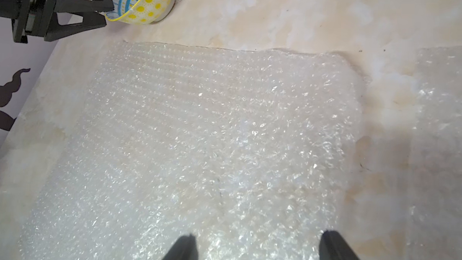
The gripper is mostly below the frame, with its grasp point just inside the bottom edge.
gripper pushed 7 cm where it points... still short of the big bubble wrap sheet @ (218, 140)? Answer yes or no.
Answer:
yes
how much to nudge the hand left or right for the big bubble wrap sheet @ (218, 140)
Answer:
4.1 cm left
